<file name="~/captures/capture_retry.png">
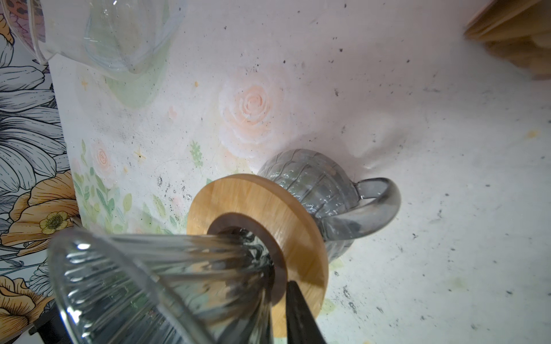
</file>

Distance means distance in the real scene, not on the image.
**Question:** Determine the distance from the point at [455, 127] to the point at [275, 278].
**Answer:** 16.2 cm

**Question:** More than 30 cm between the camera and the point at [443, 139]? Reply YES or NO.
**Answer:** NO

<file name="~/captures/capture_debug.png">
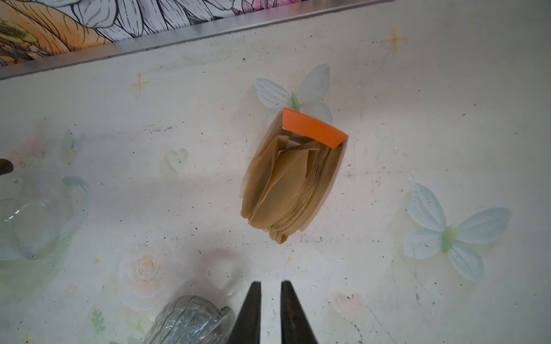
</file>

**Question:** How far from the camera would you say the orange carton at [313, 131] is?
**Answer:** 15.0 cm

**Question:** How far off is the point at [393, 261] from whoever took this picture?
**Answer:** 23.5 cm

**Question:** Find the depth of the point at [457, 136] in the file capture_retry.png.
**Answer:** 14.1 cm

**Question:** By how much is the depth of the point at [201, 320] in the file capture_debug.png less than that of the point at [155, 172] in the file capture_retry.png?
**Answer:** 9.9 cm

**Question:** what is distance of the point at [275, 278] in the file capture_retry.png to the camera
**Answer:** 10.4 cm

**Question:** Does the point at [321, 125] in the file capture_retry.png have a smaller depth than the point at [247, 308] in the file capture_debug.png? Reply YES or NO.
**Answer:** NO

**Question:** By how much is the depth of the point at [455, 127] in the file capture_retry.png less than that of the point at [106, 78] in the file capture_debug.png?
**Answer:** 18.3 cm

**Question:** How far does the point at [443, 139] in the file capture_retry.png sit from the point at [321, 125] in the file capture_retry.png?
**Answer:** 9.3 cm

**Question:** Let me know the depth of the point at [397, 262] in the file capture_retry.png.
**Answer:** 18.1 cm

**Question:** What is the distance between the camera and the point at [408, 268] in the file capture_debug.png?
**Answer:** 23.2 cm

